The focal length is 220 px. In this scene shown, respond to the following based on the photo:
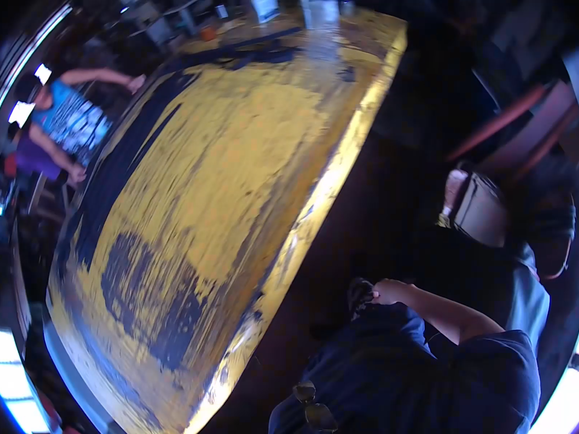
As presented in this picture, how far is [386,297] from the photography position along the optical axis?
0.462 meters

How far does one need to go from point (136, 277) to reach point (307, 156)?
2.047 feet

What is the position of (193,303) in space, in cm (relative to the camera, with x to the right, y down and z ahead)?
(-25.1, 22.1, 50.6)

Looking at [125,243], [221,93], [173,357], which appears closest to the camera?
[173,357]

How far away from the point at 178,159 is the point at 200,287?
0.404 metres

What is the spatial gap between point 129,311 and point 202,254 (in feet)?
1.164

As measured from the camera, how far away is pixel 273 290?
1.653ft

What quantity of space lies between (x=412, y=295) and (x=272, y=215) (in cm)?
37.1

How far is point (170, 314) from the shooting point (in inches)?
19.96

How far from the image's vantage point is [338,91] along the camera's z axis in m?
0.601

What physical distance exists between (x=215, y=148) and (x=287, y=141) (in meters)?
0.217

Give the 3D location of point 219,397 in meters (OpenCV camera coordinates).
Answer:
(-0.207, 0.509, 0.453)

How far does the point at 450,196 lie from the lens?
29.53 inches

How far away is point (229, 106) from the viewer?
0.664m

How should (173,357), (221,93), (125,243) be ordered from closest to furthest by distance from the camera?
1. (173,357)
2. (125,243)
3. (221,93)

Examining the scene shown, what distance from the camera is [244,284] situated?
19.60 inches

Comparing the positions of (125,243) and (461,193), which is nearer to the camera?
(125,243)

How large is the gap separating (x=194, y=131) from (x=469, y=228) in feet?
3.613

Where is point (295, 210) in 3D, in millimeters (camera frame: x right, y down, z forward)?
(14, -15, 521)

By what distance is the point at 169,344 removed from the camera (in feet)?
1.602

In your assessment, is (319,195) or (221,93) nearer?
(319,195)

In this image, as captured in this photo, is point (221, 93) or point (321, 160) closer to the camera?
point (321, 160)

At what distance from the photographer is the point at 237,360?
0.480 metres
